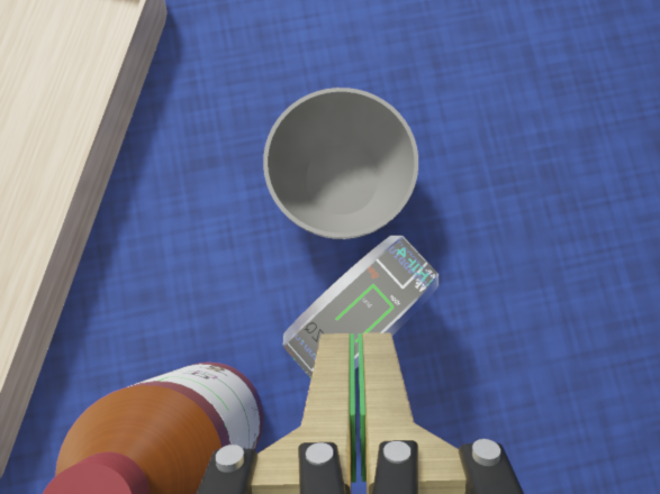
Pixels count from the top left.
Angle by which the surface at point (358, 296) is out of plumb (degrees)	89
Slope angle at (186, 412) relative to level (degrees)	55
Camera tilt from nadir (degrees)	7
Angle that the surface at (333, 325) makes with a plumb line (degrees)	69
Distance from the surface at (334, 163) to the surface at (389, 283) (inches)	5
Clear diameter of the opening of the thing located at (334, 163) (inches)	3
